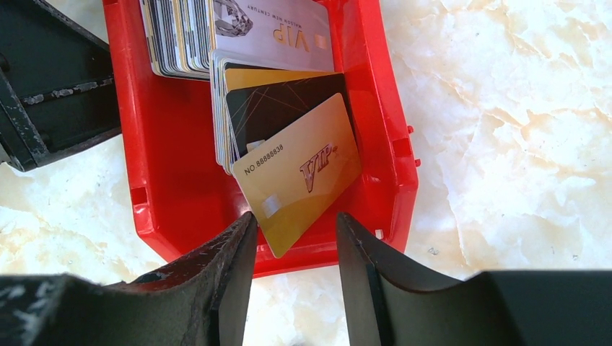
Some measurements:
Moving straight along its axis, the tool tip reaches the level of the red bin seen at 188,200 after 1.1 cm.
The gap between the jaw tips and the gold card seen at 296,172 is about 2.2 cm.
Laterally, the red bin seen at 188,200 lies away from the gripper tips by 5.6 cm left.
